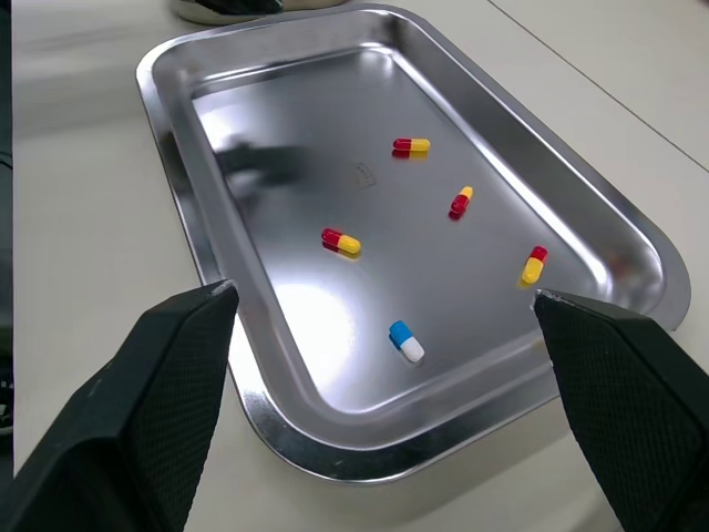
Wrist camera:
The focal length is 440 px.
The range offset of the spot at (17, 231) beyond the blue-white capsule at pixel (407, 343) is 0.03 meters.
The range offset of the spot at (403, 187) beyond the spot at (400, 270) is 0.03 meters.
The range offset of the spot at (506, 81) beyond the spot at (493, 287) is 0.10 meters.
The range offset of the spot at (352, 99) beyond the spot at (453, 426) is 0.15 meters.
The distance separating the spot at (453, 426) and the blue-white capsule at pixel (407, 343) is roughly 0.05 meters.
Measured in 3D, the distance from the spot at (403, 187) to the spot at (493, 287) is 0.08 meters.
